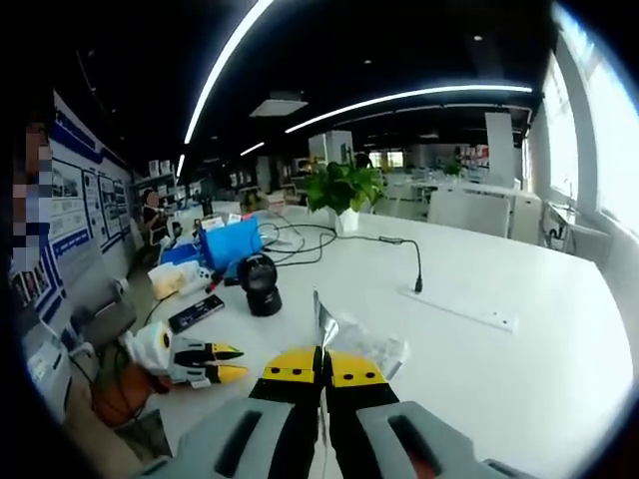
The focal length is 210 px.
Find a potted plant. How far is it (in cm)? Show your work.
Location: (340, 189)
Endpoints: (315, 172), (361, 205)
Size in the image = sqrt((361 - 315)^2 + (205 - 172)^2) = 57 px
Physical size ≈ 24.3 cm
Depth = focal length * physical size / size in the image = 210 * 24.3 / 57 = 89.5 cm
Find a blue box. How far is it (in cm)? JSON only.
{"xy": [227, 244], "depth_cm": 71.1}
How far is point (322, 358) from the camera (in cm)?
9.8
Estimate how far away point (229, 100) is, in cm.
290.5
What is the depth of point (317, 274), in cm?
61.3
